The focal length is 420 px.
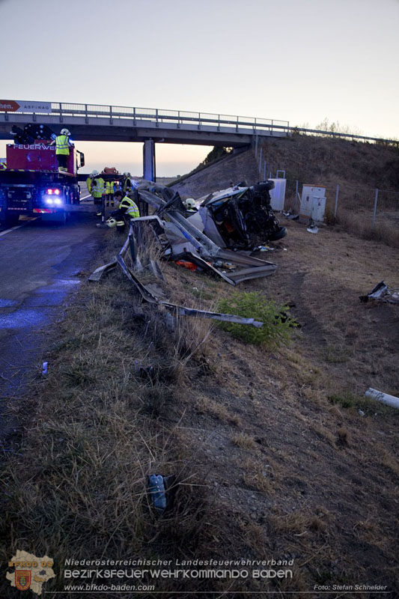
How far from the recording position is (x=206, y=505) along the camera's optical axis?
2475mm

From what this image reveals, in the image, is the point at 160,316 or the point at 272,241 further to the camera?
the point at 272,241

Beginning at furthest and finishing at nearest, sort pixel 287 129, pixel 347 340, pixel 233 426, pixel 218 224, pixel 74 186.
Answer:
pixel 287 129 > pixel 74 186 > pixel 218 224 > pixel 347 340 > pixel 233 426

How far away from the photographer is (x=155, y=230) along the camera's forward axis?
973 centimetres

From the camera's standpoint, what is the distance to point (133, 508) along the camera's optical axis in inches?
91.7

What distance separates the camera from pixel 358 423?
475cm

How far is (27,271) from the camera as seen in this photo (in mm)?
8320

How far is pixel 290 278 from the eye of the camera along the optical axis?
1127 cm

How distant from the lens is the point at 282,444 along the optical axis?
3684 mm

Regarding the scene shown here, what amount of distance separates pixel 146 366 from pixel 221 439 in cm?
103

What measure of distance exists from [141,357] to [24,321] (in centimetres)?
208

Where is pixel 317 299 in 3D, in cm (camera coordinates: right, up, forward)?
(265, 1, 955)

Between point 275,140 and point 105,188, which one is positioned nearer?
point 105,188

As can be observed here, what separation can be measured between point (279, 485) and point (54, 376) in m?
2.13

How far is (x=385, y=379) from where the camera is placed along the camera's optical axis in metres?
6.10

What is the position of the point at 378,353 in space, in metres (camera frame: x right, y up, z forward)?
(2.92, -0.89, 6.91)

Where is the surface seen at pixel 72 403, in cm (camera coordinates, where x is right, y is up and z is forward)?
(-99, -81, 330)

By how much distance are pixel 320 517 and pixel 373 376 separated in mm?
3776

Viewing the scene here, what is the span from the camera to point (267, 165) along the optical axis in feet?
131

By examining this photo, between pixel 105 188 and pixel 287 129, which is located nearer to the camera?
pixel 105 188

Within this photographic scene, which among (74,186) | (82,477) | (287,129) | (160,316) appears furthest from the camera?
(287,129)

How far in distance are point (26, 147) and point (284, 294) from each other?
37.3ft

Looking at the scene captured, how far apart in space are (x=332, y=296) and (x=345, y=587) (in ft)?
25.0
